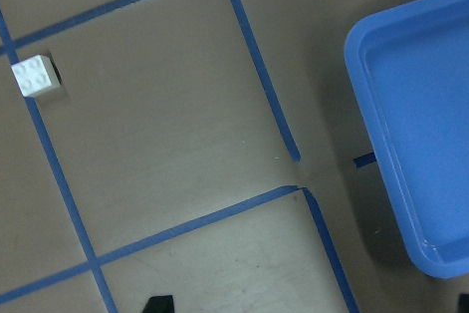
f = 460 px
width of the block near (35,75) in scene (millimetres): 37
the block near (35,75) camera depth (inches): 18
